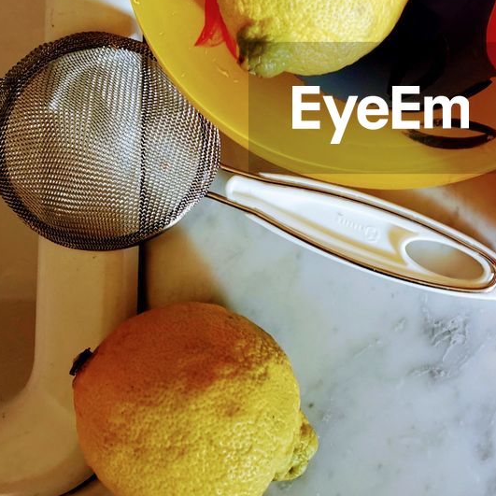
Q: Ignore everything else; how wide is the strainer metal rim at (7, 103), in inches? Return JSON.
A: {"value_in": 3.0}
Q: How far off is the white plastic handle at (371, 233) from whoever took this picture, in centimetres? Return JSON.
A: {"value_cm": 39.6}
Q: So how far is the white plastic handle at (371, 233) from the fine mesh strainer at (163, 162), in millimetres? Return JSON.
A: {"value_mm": 72}
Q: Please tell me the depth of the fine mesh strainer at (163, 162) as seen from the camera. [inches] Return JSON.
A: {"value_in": 15.8}
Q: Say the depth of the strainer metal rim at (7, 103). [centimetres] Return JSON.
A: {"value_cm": 41.3}
